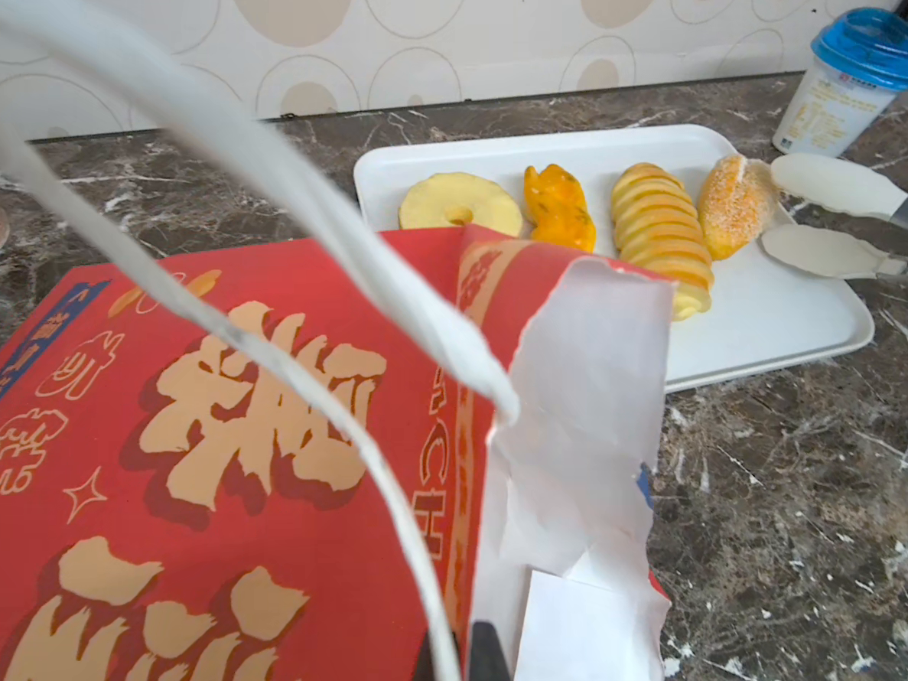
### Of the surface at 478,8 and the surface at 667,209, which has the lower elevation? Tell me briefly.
It's the surface at 667,209.

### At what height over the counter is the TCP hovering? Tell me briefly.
The drop is 192 millimetres.

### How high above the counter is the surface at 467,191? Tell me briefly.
It's 49 millimetres up.

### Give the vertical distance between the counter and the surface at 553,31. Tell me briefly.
It's 41 millimetres up.

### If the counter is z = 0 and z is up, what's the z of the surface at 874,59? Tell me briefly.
Its height is 101 millimetres.

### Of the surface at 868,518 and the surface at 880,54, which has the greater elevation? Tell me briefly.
The surface at 880,54 is higher.

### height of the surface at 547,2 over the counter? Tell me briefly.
It's 67 millimetres up.

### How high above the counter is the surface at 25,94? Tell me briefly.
It's 19 millimetres up.

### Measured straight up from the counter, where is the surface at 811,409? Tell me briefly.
Its height is 0 millimetres.

